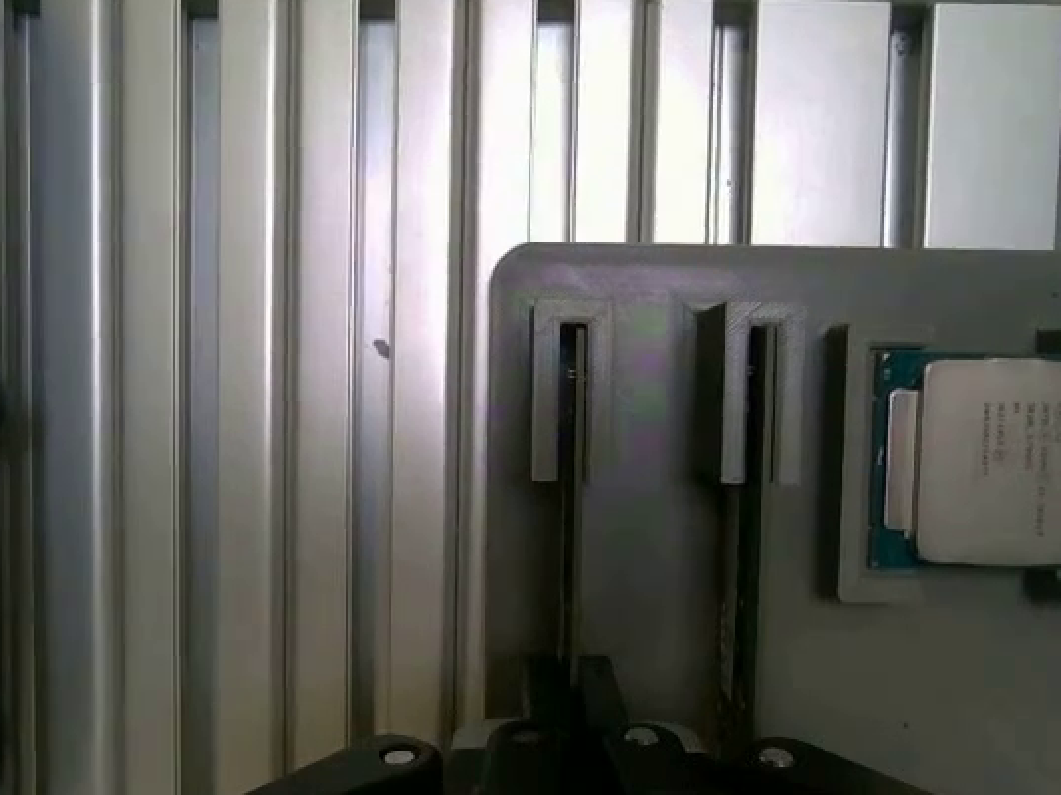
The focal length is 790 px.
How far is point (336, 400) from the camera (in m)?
0.181
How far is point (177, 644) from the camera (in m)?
0.181
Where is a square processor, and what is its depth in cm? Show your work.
Location: (998, 452)
Edges: (999, 565), (1002, 359)
Size in the image = sqrt((1002 - 999)^2 + (565 - 359)^2) = 206 px
True size ≈ 4.2 cm
Depth = focal length * true size / size in the image = 790 * 4.2 / 206 = 16.1 cm
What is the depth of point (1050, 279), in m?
0.169
